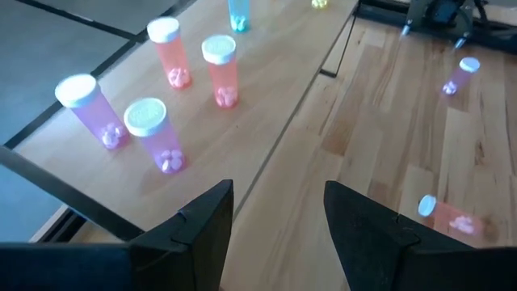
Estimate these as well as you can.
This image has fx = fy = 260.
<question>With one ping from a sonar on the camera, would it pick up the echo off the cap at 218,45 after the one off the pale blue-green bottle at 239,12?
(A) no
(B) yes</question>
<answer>A</answer>
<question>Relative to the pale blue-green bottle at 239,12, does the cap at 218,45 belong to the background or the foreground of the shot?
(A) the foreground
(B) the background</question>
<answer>A</answer>
